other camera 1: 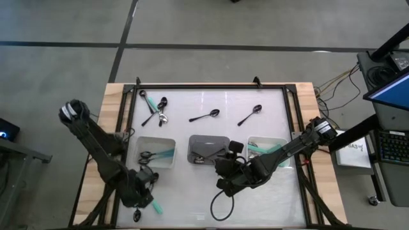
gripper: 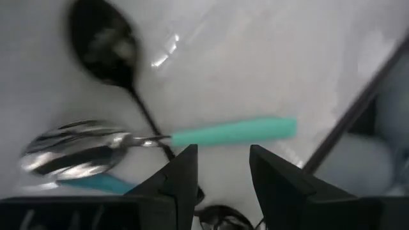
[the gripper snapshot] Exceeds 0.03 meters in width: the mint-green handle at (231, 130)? nope
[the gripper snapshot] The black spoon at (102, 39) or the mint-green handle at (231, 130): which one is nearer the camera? black spoon
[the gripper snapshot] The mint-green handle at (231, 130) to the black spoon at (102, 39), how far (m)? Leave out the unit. 0.115
